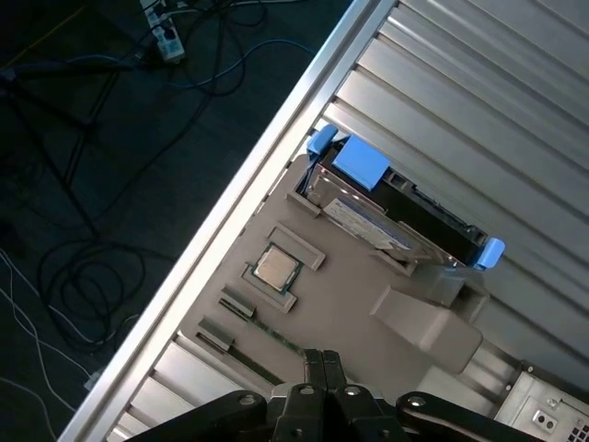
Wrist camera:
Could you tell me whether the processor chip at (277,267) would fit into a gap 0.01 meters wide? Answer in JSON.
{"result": false}
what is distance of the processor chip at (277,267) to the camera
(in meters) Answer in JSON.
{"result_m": 0.336}
